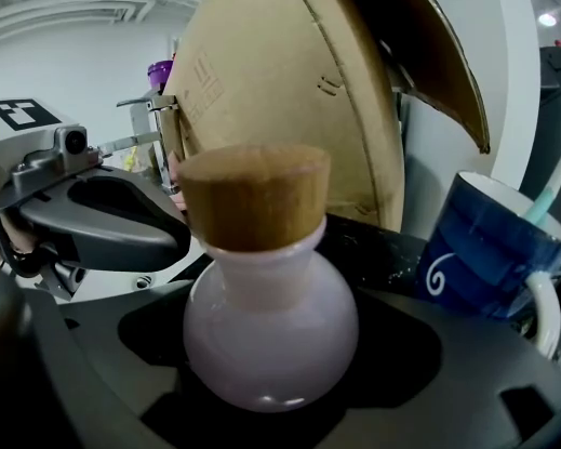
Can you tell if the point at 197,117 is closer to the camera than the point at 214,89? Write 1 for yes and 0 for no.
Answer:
0
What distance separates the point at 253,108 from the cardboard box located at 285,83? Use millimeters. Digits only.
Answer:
49
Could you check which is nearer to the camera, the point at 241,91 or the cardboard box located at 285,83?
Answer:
cardboard box located at 285,83
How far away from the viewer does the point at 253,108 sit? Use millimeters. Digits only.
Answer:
148
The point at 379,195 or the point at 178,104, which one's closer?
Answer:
point at 379,195
